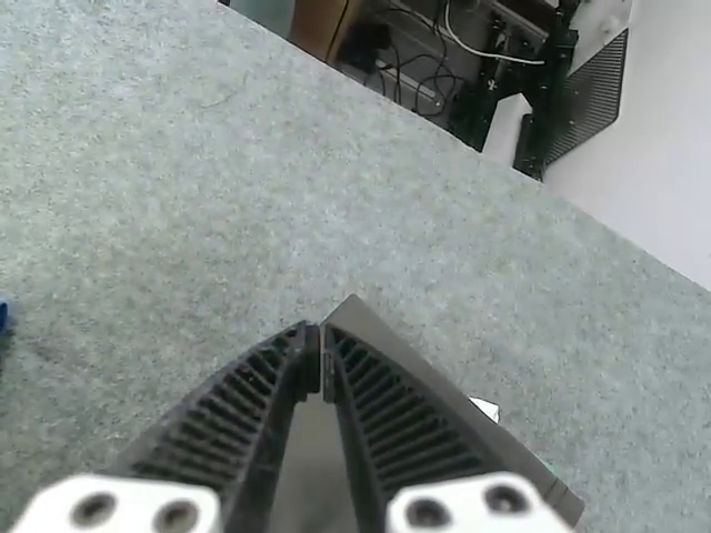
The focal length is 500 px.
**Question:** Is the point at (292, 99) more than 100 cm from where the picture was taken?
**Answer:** No.

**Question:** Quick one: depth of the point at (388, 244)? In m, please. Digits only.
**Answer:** 0.392

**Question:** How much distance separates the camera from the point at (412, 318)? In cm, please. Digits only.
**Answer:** 37.9

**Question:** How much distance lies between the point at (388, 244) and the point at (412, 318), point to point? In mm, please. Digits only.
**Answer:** 60

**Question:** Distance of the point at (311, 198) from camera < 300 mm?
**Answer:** No.

